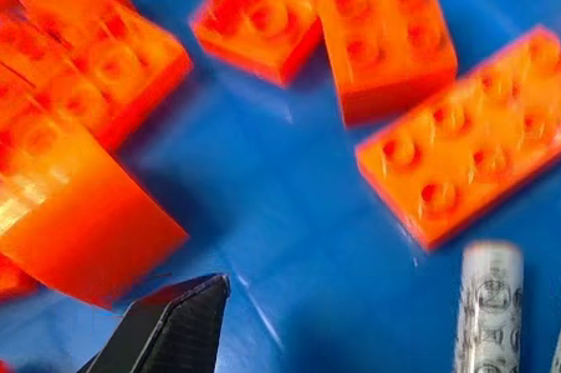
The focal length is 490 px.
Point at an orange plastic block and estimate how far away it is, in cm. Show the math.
Position in the image: (489, 132)
Opposite edges: (455, 82), (524, 181)
Span in the image = √((524 - 455)² + (181 - 82)²) = 121 px
True span ≈ 3.1 cm
Depth = focal length × true span / span in the image = 490 × 3.1 / 121 = 12.6 cm
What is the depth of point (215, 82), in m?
0.146
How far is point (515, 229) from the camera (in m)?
0.121
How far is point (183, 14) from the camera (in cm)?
15.8
